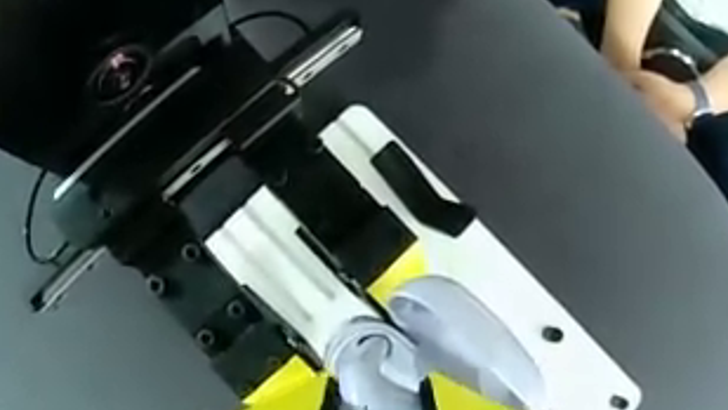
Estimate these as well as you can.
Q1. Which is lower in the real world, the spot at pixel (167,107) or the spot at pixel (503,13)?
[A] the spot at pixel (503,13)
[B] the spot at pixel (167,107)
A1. [A]

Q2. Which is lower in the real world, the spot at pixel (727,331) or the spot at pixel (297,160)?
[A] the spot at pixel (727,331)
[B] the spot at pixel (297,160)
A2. [A]

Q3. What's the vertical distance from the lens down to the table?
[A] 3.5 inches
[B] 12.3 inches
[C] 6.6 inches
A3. [B]

